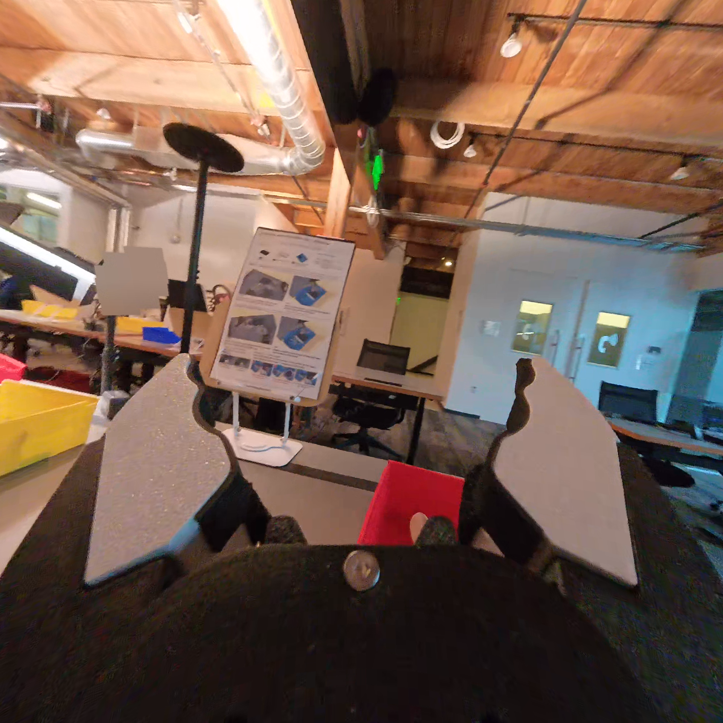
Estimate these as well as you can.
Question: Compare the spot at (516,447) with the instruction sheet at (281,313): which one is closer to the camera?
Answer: the spot at (516,447)

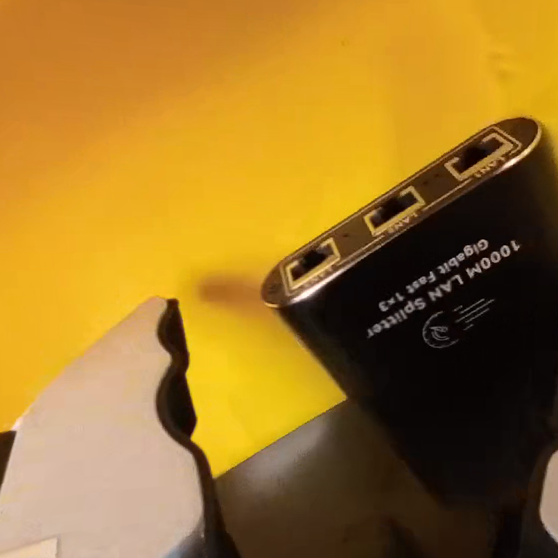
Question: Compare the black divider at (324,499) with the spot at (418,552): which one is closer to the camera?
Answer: the spot at (418,552)

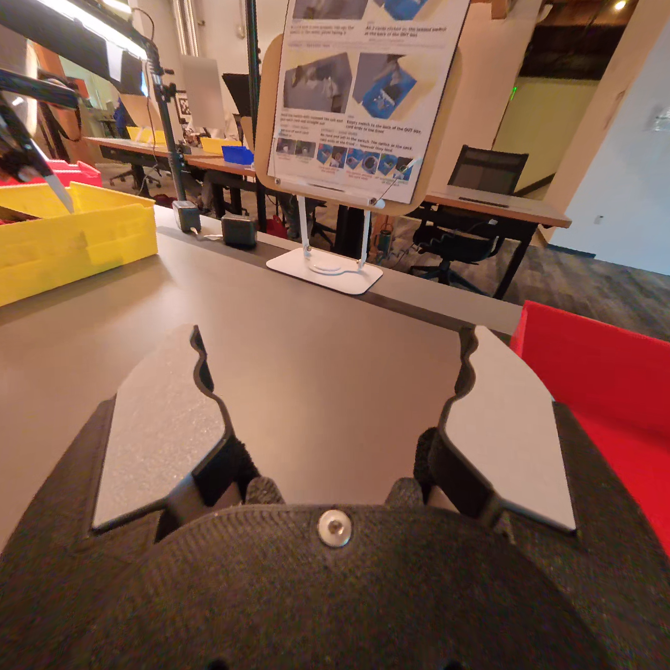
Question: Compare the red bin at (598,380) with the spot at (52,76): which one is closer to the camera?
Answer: the red bin at (598,380)

